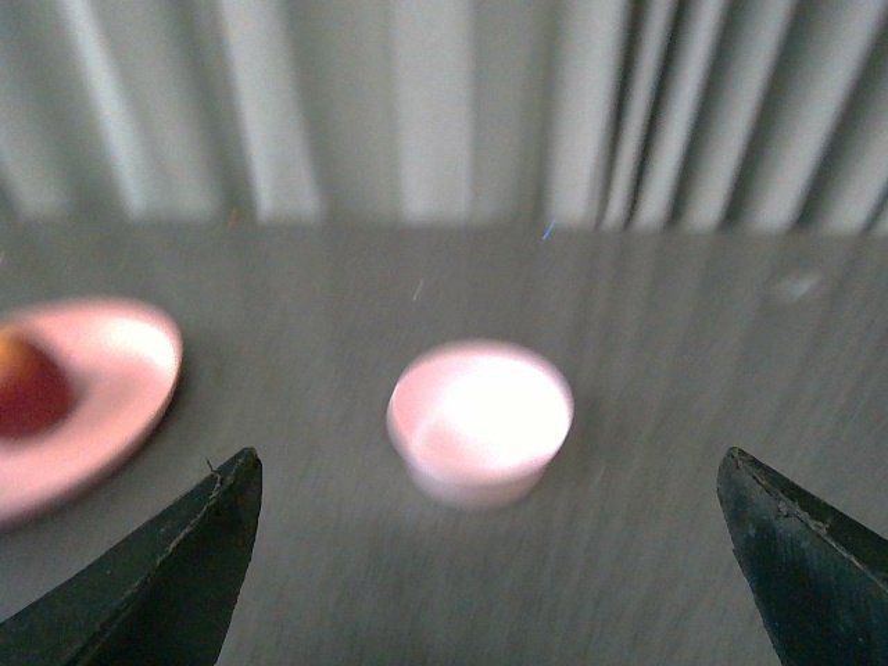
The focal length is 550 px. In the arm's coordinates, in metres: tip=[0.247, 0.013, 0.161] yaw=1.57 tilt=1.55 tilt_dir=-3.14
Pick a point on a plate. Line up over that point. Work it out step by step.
Plate: at (97, 403)
Going straight down, the gripper lands: below the picture
Error right in the picture ≈ -0.279 m
Error up in the picture ≈ 0.260 m
Picture right, in the arm's axes = (cos(yaw), sin(yaw)) = (cos(1.57), sin(1.57)) = (0.001, 1.000)
Picture up, in the arm's axes = (-sin(yaw), cos(yaw)) = (-1.000, 0.001)
Move = error right × picture right + error up × picture up = -0.279 × (0.001, 1.000) + 0.260 × (-1.000, 0.001) = (-0.260, -0.279) m
Target = tip + move = (0.247, 0.013) + (-0.260, -0.279) = (-0.013, -0.266) m
Distance to move = √((-0.260)² + (-0.279)²) = 0.381 m
Lined up before the move (within 0.02 m)? 0.381 ≥ 0.02, so no
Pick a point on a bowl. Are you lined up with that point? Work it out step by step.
Bowl: at (479, 418)
Going straight down, the gripper lands: below the picture
Error right in the picture ≈ 0.015 m
Error up in the picture ≈ 0.254 m
Picture right, in the arm's axes = (cos(yaw), sin(yaw)) = (cos(1.57), sin(1.57)) = (0.001, 1.000)
Picture up, in the arm's axes = (-sin(yaw), cos(yaw)) = (-1.000, 0.001)
Move = error right × picture right + error up × picture up = 0.015 × (0.001, 1.000) + 0.254 × (-1.000, 0.001) = (-0.254, 0.015) m
Target = tip + move = (0.247, 0.013) + (-0.254, 0.015) = (-0.007, 0.028) m
Distance to move = √((-0.254)² + 0.015²) = 0.254 m
Lined up (within 0.02 m)? 0.254 ≥ 0.02, so no
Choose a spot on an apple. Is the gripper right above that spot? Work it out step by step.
Apple: at (28, 390)
Going straight down, the gripper lands: below the picture
Error right in the picture ≈ -0.296 m
Error up in the picture ≈ 0.227 m
Picture right, in the arm's axes = (cos(yaw), sin(yaw)) = (cos(1.57), sin(1.57)) = (0.001, 1.000)
Picture up, in the arm's axes = (-sin(yaw), cos(yaw)) = (-1.000, 0.001)
Move = error right × picture right + error up × picture up = -0.296 × (0.001, 1.000) + 0.227 × (-1.000, 0.001) = (-0.227, -0.296) m
Target = tip + move = (0.247, 0.013) + (-0.227, -0.296) = (0.020, -0.283) m
Distance to move = √((-0.227)² + (-0.296)²) = 0.373 m
Lined up (within 0.02 m)? 0.373 ≥ 0.02, so no
